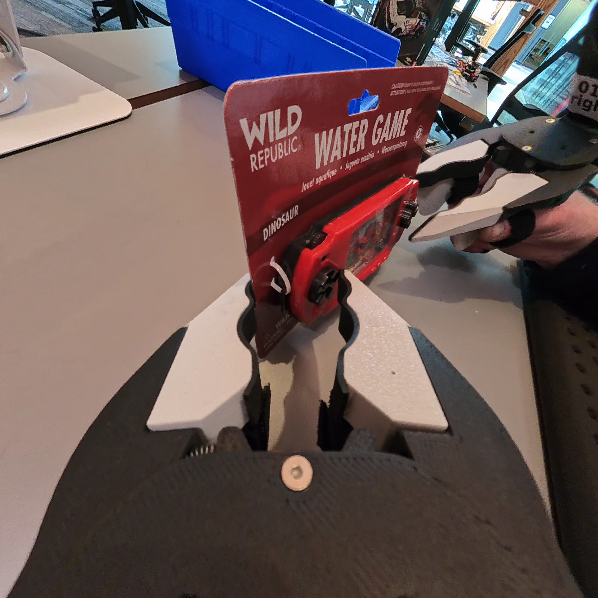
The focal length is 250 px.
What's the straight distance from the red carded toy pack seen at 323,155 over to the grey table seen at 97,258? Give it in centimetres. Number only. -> 17.5
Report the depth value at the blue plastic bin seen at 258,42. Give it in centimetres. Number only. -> 30.8
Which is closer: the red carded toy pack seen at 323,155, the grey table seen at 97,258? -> red carded toy pack
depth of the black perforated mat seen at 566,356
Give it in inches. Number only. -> 9.2
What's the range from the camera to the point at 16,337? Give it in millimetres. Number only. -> 144
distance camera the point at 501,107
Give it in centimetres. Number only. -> 181.2
